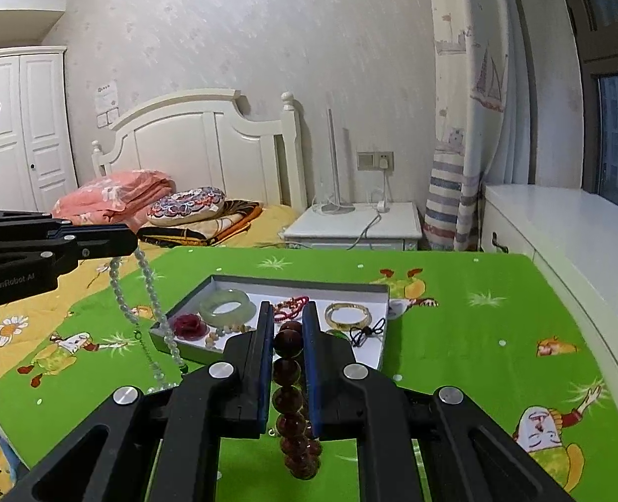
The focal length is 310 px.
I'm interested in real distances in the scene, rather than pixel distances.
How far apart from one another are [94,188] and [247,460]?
1.654 meters

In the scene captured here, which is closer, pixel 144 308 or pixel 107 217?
pixel 144 308

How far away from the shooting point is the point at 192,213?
1.205 m

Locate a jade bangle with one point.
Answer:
[230,306]

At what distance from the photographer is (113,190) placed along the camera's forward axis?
1272 millimetres

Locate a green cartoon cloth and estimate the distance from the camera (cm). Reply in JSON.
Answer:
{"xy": [484, 356], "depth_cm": 30.2}

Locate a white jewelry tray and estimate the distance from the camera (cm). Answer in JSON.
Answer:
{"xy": [377, 291], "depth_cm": 42.4}

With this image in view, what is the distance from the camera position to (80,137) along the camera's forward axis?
1816 millimetres

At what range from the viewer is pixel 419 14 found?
1.019 metres

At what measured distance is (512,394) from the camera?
9.53 inches

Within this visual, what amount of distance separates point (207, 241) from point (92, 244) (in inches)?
41.24

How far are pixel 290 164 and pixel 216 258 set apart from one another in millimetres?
926

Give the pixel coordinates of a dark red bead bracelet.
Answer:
[291, 398]

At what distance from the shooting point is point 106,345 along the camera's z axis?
370 mm

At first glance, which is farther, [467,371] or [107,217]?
[107,217]

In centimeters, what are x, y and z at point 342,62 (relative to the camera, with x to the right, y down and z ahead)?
(16.9, -86.1, 121.7)

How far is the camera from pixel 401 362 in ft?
1.055

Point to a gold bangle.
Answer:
[348, 316]

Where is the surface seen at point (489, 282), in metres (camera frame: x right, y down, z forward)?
(0.298, 0.054, 0.441)

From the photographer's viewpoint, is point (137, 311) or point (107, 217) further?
point (107, 217)

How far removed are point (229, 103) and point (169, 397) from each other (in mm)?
1578

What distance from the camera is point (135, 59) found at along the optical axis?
1449 millimetres
